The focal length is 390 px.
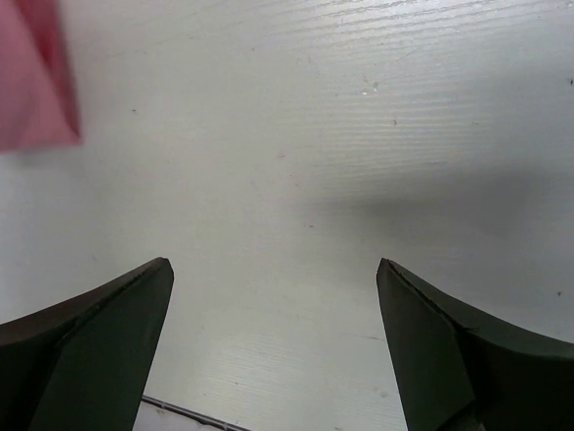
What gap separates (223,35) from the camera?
0.793ft

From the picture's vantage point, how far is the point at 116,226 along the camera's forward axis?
0.37 metres

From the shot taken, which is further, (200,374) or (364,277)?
(200,374)

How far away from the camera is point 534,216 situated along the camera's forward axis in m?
0.20

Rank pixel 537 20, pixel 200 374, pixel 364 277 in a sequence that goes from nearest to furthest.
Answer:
pixel 537 20, pixel 364 277, pixel 200 374

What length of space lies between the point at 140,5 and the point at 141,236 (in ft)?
0.63

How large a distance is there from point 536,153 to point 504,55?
5.1 cm

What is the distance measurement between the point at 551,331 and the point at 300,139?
0.626 ft

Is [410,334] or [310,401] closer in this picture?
[410,334]

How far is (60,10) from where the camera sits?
0.29m

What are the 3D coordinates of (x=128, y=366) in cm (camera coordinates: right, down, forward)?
(-4.6, 4.4, 11.0)

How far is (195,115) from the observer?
275 millimetres

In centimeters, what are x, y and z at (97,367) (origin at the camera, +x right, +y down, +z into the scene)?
(-4.6, 3.7, 9.3)

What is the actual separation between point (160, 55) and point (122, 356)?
0.22 metres

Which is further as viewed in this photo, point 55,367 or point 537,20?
point 537,20

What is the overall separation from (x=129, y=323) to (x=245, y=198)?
0.593 ft

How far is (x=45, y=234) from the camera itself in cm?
43.5

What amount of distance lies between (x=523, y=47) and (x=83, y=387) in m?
0.21

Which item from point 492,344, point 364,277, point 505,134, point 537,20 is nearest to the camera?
point 492,344

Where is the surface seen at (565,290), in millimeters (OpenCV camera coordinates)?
(156, 42, 210)

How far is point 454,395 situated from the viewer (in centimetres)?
8.2

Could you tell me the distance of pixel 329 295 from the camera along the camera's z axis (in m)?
0.29

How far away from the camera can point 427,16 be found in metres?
0.19
